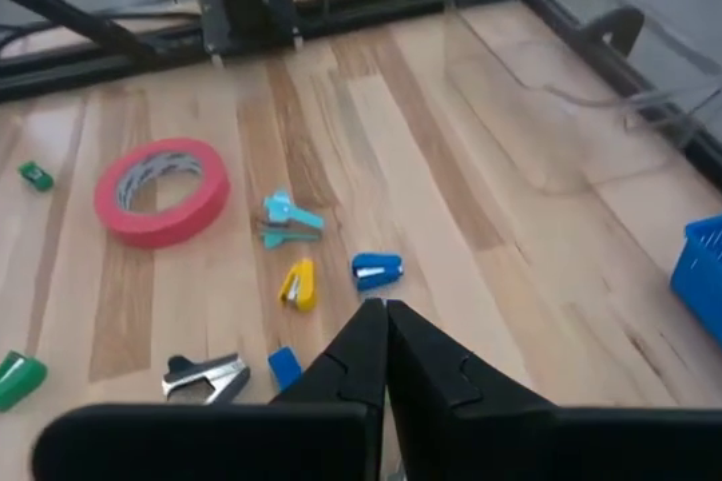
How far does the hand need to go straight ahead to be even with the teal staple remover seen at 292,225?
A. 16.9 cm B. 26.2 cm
B.
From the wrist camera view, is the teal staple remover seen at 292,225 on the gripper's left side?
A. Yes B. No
A.
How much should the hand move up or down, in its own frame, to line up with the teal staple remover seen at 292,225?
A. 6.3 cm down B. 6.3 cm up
A.
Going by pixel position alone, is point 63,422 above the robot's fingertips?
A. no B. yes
A.
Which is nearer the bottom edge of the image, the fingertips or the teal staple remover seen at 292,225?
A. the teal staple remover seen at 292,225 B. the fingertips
B.
